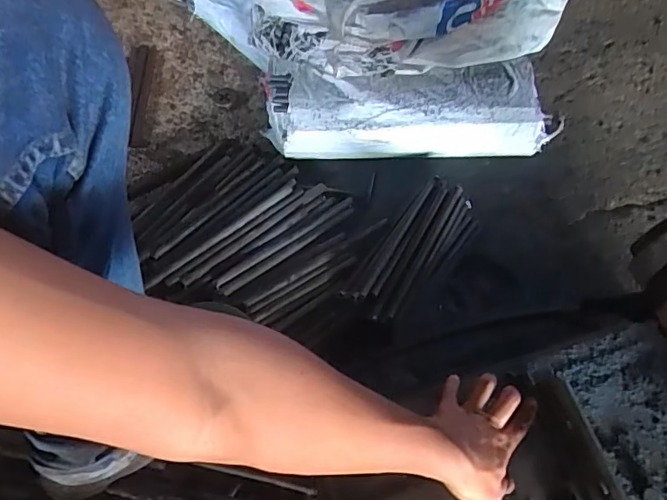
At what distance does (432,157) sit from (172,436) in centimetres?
57.9

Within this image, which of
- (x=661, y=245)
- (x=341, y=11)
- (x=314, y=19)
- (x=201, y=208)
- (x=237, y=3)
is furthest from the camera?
(x=237, y=3)

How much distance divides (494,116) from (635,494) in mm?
478

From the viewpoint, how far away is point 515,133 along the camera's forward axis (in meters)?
0.722

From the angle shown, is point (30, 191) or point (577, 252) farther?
point (577, 252)

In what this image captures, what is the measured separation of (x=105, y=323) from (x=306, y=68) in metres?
0.529

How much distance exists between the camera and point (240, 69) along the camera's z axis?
833 mm

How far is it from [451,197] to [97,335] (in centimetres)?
53.2

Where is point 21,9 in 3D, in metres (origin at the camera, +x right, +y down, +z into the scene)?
(-0.134, -0.103, 0.220)

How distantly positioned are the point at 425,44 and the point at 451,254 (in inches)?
10.89

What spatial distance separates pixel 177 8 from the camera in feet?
2.864

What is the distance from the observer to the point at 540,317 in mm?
641

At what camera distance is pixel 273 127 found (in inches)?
28.46

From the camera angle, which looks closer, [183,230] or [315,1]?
[315,1]

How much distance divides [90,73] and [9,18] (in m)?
0.045

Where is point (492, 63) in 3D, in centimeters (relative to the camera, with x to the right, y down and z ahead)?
(21.9, -25.7, 70.6)

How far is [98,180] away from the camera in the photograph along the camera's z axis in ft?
0.954

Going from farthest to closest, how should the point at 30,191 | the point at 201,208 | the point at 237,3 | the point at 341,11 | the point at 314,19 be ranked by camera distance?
the point at 237,3, the point at 201,208, the point at 314,19, the point at 341,11, the point at 30,191

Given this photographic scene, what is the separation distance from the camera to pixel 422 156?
2.419 feet

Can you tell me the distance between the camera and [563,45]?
0.848m

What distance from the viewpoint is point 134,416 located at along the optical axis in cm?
24.3

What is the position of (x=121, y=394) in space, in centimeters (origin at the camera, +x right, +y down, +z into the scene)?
(-9.7, 6.6, 23.5)

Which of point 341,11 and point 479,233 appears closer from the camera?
point 341,11
